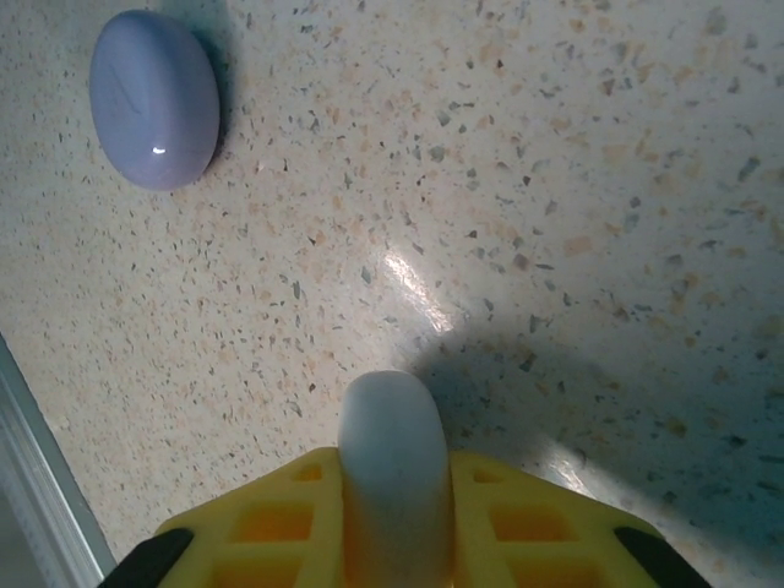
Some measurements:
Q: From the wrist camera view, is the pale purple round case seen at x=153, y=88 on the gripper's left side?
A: yep
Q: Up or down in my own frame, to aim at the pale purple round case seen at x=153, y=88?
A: up
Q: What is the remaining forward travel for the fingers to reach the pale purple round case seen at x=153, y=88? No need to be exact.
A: approx. 7 cm
